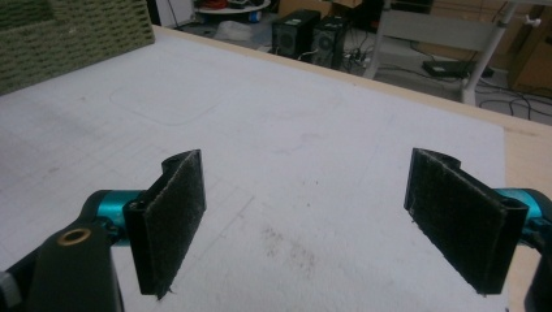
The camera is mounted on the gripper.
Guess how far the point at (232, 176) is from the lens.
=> approx. 27.4 cm
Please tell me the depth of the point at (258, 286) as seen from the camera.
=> approx. 19.4 cm
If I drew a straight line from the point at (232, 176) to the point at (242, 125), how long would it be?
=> approx. 8.6 cm
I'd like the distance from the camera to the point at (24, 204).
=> approx. 24.1 cm
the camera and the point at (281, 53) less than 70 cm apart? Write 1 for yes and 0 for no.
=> 0
